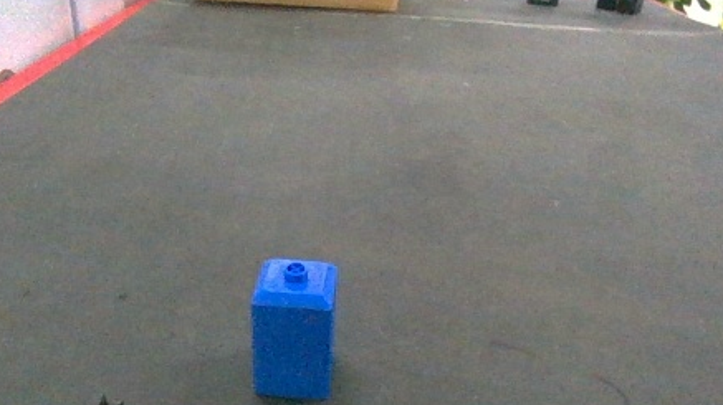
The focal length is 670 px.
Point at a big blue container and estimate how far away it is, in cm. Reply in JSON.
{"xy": [295, 293], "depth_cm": 36.6}
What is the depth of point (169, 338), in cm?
44.3
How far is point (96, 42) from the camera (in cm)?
112.2
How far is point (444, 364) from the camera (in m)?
0.431
